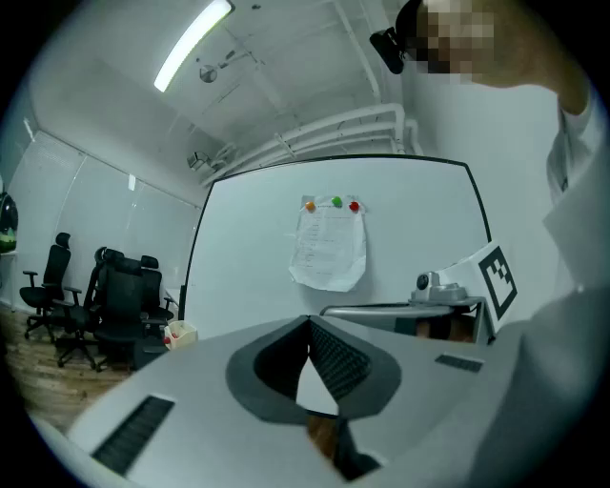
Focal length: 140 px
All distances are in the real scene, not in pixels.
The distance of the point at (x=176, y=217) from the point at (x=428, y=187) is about 316 cm.
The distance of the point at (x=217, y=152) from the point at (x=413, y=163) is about 328 cm.
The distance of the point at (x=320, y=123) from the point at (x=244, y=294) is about 171 cm.
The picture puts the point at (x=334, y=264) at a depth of 38 cm.
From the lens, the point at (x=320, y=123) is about 126 cm away.
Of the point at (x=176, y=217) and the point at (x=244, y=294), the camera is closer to the point at (x=244, y=294).
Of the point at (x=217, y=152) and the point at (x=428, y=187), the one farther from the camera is the point at (x=217, y=152).
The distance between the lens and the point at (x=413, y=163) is 40 cm.
